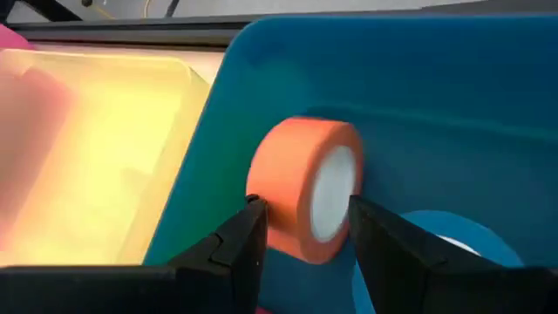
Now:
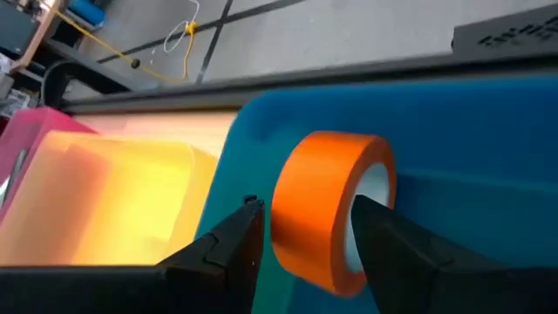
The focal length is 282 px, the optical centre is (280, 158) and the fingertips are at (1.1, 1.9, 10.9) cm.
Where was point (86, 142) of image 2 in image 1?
[51, 65]
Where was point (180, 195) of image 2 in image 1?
[168, 123]
